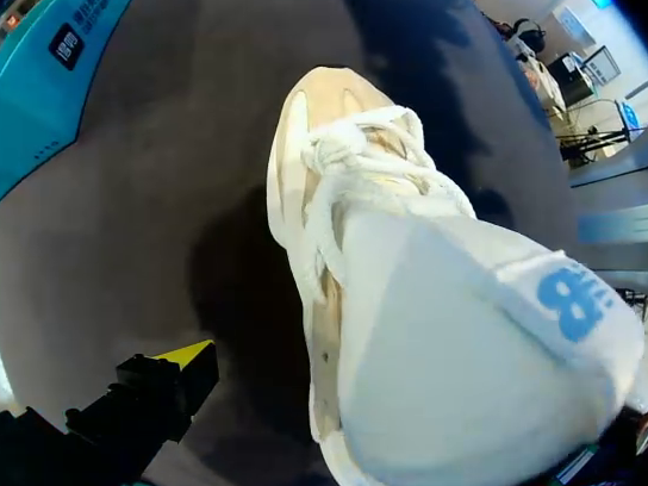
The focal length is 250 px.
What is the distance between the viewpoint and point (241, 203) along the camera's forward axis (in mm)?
175

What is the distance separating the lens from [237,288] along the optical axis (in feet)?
0.561

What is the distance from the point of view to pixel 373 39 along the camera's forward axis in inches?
8.01

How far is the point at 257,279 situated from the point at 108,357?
168 millimetres

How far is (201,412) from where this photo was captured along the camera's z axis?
0.158 m

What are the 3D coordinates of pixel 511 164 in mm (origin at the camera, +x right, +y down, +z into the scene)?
(214, -89, 217)

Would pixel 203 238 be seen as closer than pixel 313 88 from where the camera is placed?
No

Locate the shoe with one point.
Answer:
(405, 305)

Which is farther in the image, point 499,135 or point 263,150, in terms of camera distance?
point 499,135

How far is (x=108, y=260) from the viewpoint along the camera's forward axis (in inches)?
6.11

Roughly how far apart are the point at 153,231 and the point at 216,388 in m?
0.135

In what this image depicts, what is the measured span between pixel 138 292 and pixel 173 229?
2.38 inches

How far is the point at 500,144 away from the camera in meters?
0.216

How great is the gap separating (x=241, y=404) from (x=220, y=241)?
132 mm

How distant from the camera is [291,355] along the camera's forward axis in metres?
0.173

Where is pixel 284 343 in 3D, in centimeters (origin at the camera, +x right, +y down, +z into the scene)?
(-2.9, 7.4, 17.3)

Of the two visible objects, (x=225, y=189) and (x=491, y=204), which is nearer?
(x=225, y=189)

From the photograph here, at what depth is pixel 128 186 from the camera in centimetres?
16.2
